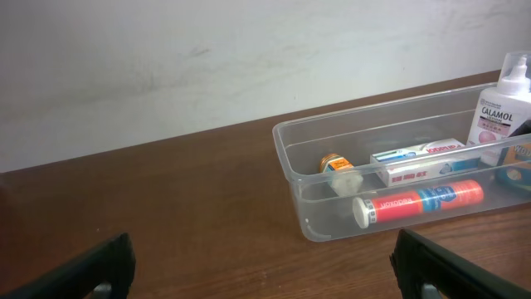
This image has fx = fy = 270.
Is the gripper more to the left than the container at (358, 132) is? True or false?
True.
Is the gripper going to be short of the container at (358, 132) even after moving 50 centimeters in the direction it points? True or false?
False.
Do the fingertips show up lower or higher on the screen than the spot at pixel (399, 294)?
Higher.
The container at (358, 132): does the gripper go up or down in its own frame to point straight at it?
Down.
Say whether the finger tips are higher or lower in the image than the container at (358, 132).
Lower.
